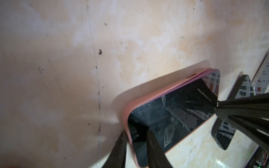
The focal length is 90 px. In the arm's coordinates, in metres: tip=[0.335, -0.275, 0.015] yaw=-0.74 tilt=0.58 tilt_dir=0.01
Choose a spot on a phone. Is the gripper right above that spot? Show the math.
Phone: pixel (174, 110)
Spot straight below the gripper: (135, 137)
Gap right in the image: about 0.047 m
Gap up in the image: about 0.020 m
Image right, in the arm's axes = (cos(yaw), sin(yaw)) = (cos(-0.74), sin(-0.74)) = (0.738, -0.674)
Image up, in the arm's axes = (-sin(yaw), cos(yaw)) = (0.674, 0.738)
Move = gap right * image right + gap up * image up = 0.047 * (0.738, -0.674) + 0.020 * (0.674, 0.738) = (0.048, -0.017) m
Target = tip + move = (0.335, -0.275) + (0.048, -0.017) = (0.383, -0.292) m
Distance to move = sqrt(0.048^2 + (-0.017)^2) = 0.051 m
Lined up (within 0.02 m)? 0.051 >= 0.02, so no
